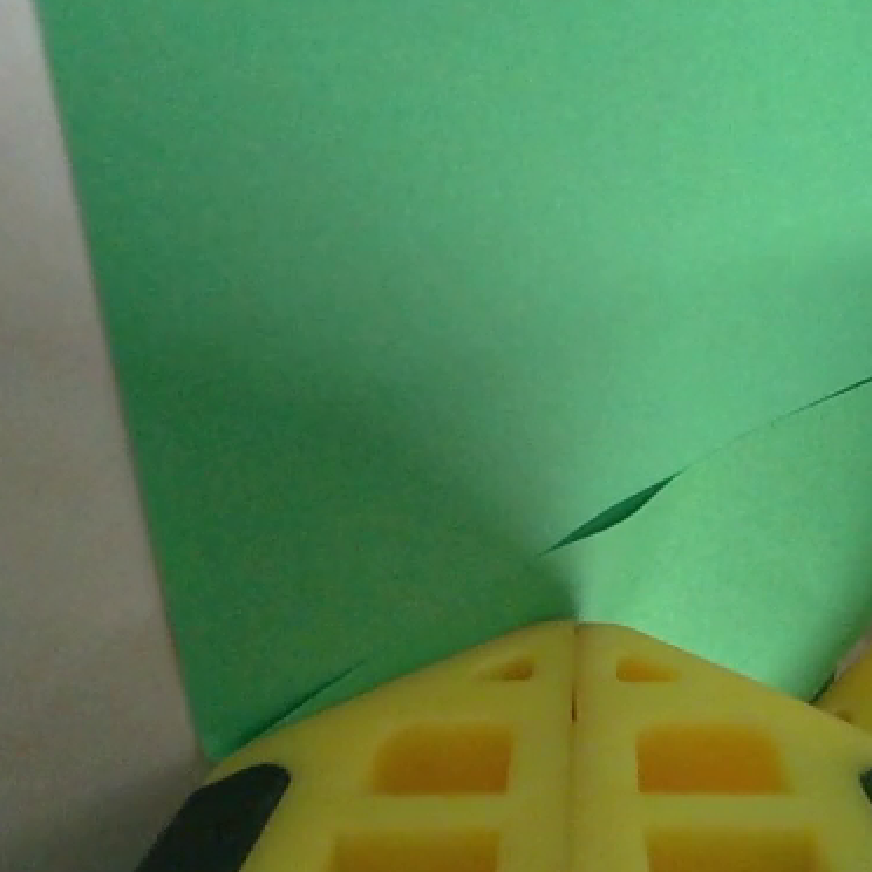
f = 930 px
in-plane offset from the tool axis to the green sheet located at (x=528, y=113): 0.3 cm to the left, 5.7 cm up
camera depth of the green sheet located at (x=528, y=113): 6.8 cm
